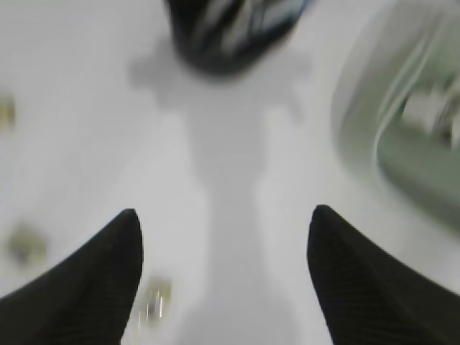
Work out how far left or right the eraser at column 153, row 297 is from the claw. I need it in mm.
61 mm to the left

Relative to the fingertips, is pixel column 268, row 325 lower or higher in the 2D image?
lower

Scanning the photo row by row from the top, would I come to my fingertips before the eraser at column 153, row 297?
yes

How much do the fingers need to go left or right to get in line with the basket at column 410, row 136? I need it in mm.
164 mm to the right

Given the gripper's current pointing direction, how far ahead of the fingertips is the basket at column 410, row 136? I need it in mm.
~190 mm

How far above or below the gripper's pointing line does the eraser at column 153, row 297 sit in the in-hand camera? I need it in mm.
155 mm down

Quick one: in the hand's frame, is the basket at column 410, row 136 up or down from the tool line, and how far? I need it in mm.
38 mm down

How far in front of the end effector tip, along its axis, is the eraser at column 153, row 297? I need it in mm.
~124 mm

